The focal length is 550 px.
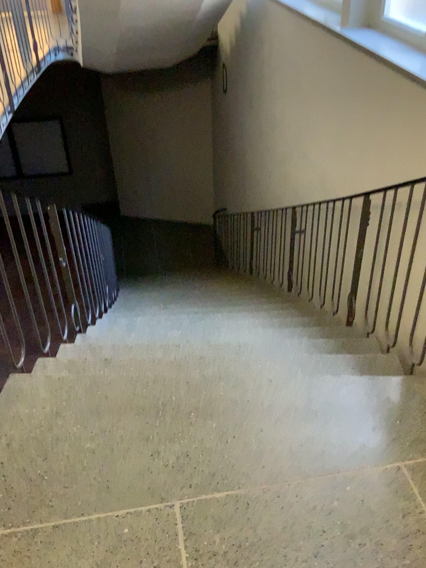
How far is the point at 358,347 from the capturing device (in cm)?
271

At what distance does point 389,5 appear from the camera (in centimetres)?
344

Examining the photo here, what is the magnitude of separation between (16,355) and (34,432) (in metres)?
0.42

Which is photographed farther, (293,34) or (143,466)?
(293,34)

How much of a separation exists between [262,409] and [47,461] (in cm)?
74

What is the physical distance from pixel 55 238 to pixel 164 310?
103 cm

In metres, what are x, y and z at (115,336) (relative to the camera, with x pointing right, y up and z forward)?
(-0.50, -0.27, 2.86)

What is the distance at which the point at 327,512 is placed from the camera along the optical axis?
5.29 ft

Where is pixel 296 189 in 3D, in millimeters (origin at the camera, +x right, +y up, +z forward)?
(701, 797, 4635)

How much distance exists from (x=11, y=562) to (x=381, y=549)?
102 centimetres

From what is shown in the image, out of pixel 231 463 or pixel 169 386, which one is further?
pixel 169 386

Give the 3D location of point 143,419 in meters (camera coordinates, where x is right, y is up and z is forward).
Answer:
(-0.24, -0.48, 1.94)

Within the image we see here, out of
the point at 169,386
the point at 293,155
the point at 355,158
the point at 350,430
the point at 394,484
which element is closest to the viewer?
the point at 394,484

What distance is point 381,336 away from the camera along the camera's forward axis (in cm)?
276

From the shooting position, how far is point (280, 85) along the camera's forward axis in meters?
4.67

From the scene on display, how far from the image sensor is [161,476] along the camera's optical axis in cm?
173

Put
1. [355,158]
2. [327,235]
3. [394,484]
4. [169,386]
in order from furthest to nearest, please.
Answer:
1. [327,235]
2. [355,158]
3. [169,386]
4. [394,484]

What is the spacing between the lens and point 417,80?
103 inches

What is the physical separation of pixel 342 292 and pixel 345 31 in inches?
64.7

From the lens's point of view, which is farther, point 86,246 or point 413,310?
point 86,246

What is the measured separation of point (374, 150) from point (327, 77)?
0.88m

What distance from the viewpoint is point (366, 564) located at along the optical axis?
1484 mm

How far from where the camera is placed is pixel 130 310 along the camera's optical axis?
3588 millimetres
